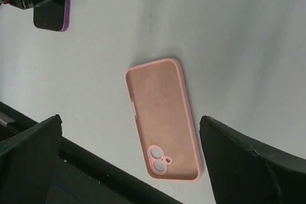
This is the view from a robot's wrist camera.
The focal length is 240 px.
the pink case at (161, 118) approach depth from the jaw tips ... 8.5 cm.
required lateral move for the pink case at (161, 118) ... Right.
